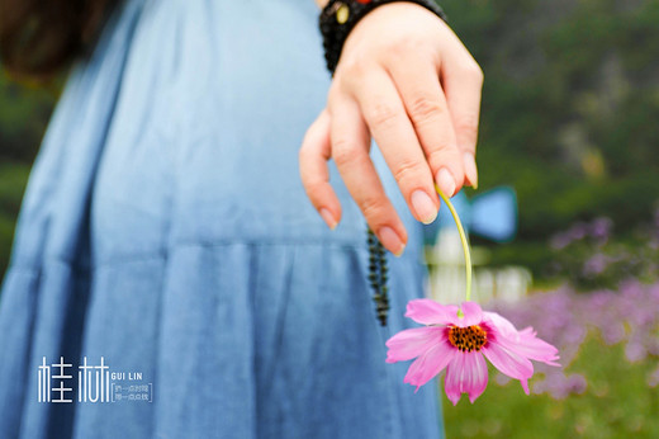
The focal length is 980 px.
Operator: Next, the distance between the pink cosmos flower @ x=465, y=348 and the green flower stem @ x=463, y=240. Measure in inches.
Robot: approximately 1.8 inches
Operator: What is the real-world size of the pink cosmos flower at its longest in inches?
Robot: approximately 2.9 inches
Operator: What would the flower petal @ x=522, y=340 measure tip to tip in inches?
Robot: approximately 1.5 inches
